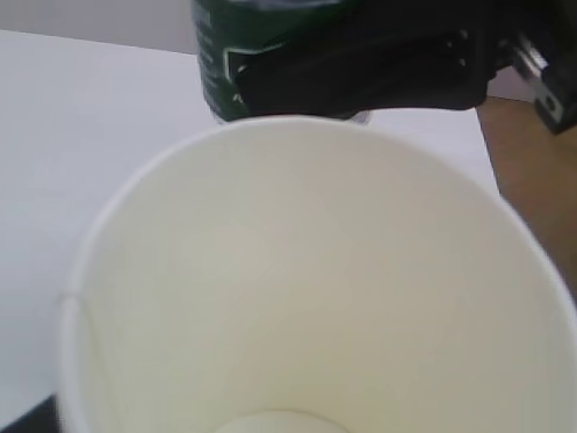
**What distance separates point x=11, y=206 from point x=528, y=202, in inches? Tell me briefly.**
The vector from point x=11, y=206 to point x=528, y=202 has a length of 62.4 inches.

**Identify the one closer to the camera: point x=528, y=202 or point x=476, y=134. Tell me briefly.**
Between point x=528, y=202 and point x=476, y=134, the lens is nearest to point x=476, y=134.

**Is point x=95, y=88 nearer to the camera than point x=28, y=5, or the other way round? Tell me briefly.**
Between point x=28, y=5 and point x=95, y=88, the lens is nearest to point x=95, y=88.

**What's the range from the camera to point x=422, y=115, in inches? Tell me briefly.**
The distance between the lens and point x=422, y=115 is 18.2 inches.

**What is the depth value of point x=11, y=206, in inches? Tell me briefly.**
Point x=11, y=206 is at a depth of 13.0 inches.

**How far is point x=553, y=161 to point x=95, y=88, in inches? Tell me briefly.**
Measured point to point, point x=553, y=161 and point x=95, y=88 are 67.9 inches apart.

